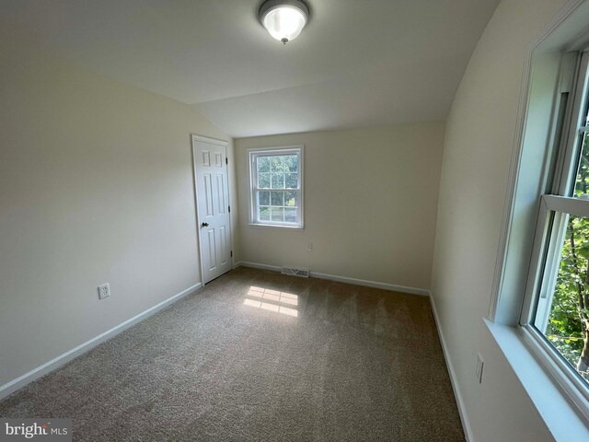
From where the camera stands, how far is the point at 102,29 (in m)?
1.55

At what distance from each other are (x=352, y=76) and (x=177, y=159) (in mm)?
2151

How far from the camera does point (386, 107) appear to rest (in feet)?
8.41

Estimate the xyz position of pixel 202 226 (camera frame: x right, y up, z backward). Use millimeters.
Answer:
(-1275, -83, -3234)

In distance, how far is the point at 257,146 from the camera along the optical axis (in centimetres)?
363

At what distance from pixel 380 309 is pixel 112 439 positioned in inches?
97.4

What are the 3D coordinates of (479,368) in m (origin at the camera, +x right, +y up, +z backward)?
(0.98, -0.78, -1.23)

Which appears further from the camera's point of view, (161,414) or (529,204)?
(161,414)

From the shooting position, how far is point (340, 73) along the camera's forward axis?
211 cm

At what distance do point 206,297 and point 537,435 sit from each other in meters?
2.97

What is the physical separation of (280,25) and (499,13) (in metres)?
1.21

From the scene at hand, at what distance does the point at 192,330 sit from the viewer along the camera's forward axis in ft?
7.70

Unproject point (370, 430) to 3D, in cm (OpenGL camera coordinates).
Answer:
(45, -125, -139)

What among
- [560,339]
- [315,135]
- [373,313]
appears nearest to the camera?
[560,339]

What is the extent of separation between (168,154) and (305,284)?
2.43m

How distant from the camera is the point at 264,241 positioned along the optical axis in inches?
153

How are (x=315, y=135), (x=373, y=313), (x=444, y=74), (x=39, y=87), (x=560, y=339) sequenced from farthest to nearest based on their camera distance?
(x=315, y=135) > (x=373, y=313) > (x=444, y=74) > (x=39, y=87) > (x=560, y=339)

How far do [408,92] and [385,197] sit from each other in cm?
122

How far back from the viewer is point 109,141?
2.13 metres

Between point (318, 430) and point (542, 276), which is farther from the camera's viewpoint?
point (318, 430)

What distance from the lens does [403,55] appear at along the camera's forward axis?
183cm

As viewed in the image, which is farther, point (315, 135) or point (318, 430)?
point (315, 135)

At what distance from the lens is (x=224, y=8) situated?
1403mm
